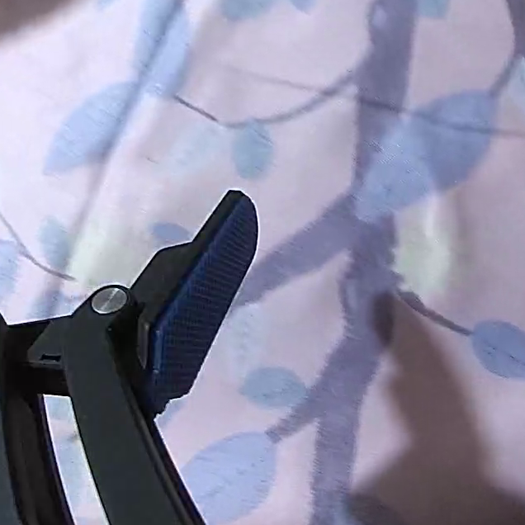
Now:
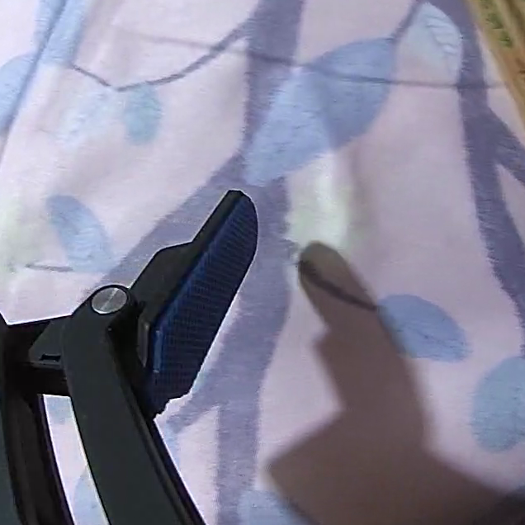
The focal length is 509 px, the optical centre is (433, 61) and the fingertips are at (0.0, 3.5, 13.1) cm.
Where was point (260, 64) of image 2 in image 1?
[369, 110]
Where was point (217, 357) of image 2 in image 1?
[318, 373]
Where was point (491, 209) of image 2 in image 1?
out of view
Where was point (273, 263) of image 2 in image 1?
[380, 291]
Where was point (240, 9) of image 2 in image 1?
[349, 56]
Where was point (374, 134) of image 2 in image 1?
[476, 179]
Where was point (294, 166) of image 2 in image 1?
[402, 205]
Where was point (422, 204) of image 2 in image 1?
[515, 241]
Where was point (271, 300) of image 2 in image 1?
[376, 323]
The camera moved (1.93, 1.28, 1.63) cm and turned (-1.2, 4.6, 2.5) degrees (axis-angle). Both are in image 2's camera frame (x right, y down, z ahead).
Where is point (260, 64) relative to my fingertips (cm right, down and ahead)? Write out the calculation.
Same point in image 1: (369, 110)
Lens distortion: too large to triangulate
Estimated depth ≈ 14.9 cm
Right of the camera ≈ -5.3 cm
Down from the camera ≈ 0.1 cm
Offset = (right, down, depth) - fingertips = (-5.3, 0.1, 14.9) - (0.0, 3.5, 13.1) = (-5.3, -3.4, 1.8) cm
Between the fingers? no
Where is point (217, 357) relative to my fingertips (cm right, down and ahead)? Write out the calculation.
Same point in image 1: (318, 373)
Lens distortion: too large to triangulate
Estimated depth ≈ 11.4 cm
Right of the camera ≈ -5.9 cm
Down from the camera ≈ 8.1 cm
Offset = (right, down, depth) - fingertips = (-5.9, 8.1, 11.4) - (0.0, 3.5, 13.1) = (-5.9, 4.6, -1.7) cm
Between the fingers? no
